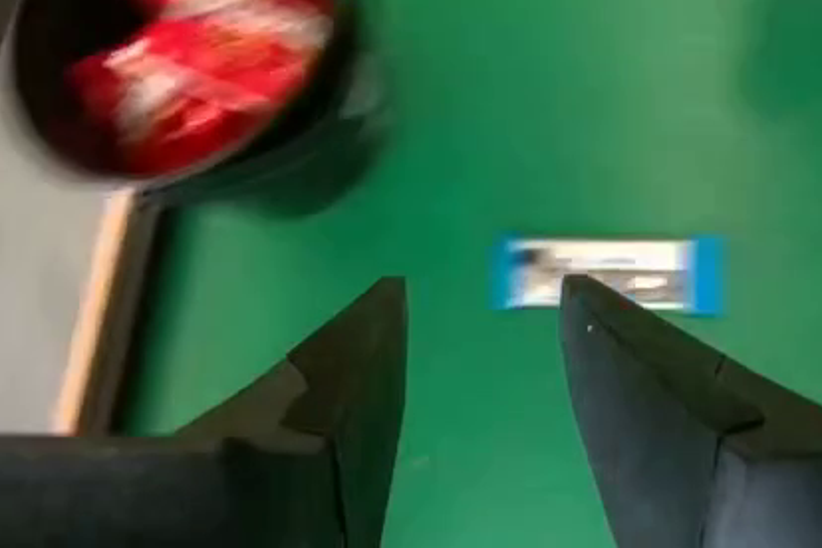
To land the fingertips on the black bucket @ <193, 32>, translate the gripper 4.0 inches to the left, 1.2 inches up and 6.1 inches forward.
